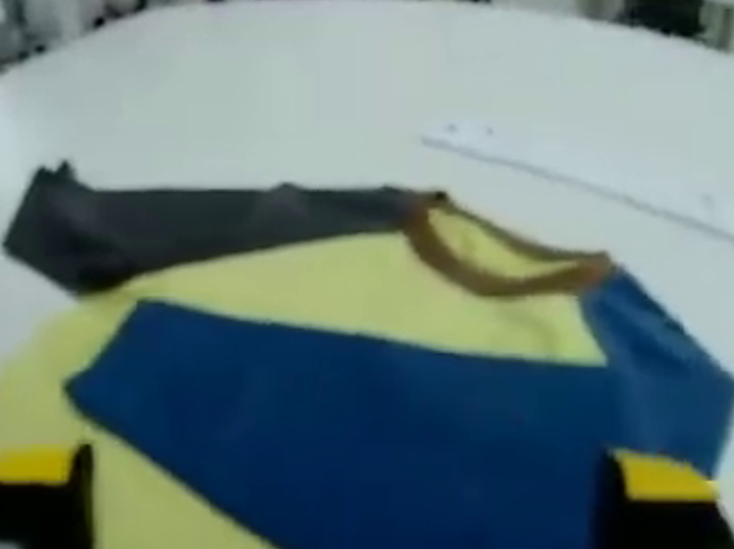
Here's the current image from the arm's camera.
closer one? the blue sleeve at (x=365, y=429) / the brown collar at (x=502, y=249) The blue sleeve is closer to the camera.
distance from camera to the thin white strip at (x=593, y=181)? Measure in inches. The camera is 13.2 in from the thin white strip at (x=593, y=181).
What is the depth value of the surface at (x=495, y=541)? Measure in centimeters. Close to 15.4 cm.
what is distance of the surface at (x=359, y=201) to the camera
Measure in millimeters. About 331 mm.
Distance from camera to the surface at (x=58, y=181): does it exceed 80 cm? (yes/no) no
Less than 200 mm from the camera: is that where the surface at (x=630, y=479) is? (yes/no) yes
